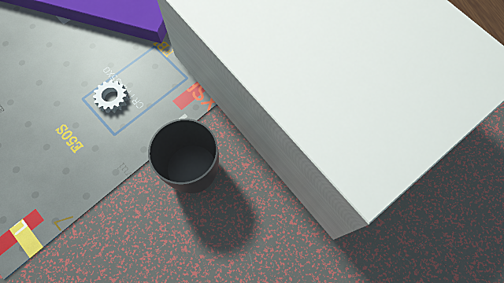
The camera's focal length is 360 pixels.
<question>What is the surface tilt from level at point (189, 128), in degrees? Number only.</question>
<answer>87</answer>
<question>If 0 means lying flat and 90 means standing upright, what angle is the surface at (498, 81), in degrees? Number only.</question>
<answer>0</answer>
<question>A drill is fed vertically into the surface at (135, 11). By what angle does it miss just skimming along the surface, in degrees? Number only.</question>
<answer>90</answer>
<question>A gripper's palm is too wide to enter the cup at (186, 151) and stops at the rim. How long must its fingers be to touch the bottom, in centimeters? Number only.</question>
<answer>4.4</answer>
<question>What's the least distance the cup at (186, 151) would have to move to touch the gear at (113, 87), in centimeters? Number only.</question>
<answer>6.4</answer>
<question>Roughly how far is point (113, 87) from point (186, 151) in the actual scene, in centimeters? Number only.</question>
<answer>8.9</answer>
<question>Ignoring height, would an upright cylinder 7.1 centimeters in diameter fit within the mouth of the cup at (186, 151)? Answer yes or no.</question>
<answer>no</answer>
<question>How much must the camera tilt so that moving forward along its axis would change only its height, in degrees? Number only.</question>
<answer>21</answer>
